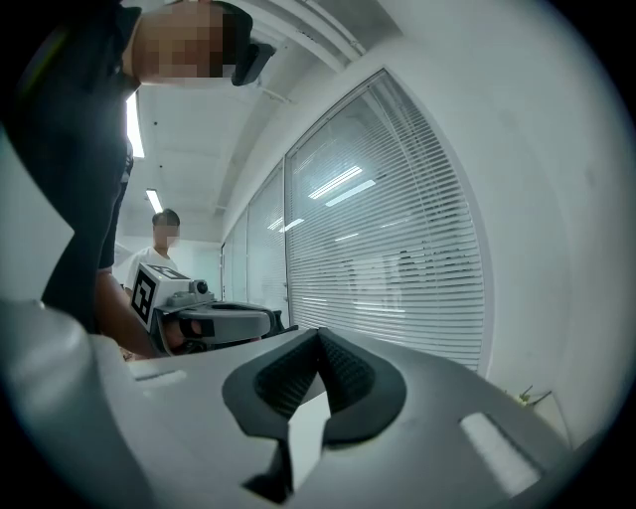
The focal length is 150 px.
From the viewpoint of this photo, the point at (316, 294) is 90.5 cm away.
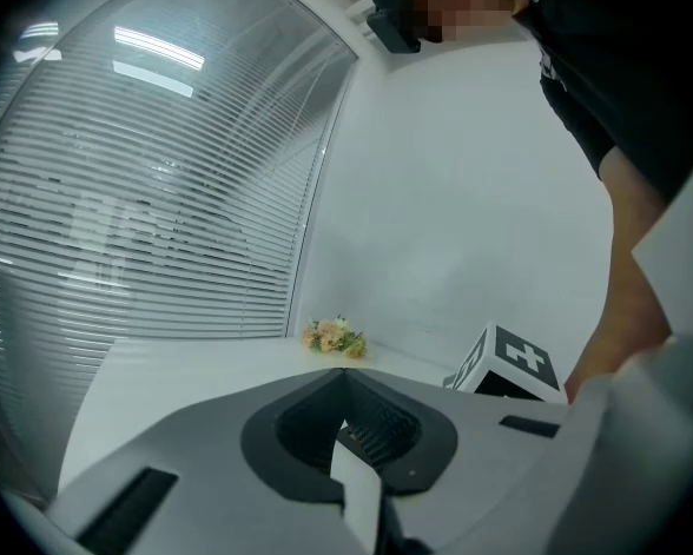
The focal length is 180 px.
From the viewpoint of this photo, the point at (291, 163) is 59.6 cm away.
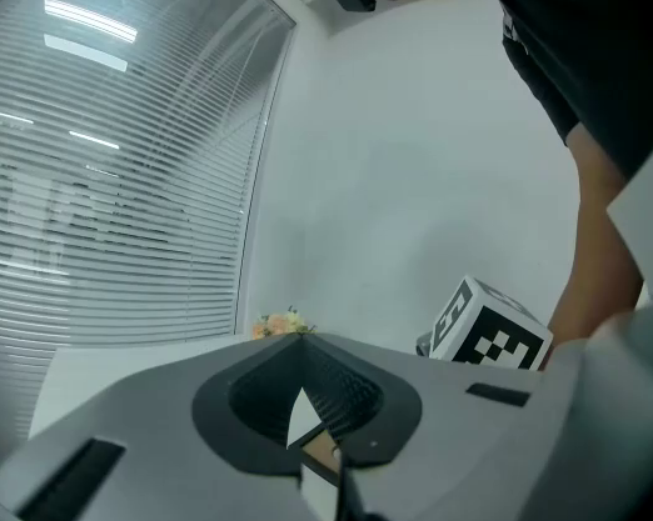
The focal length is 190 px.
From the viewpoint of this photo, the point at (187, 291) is 47.3 cm away.
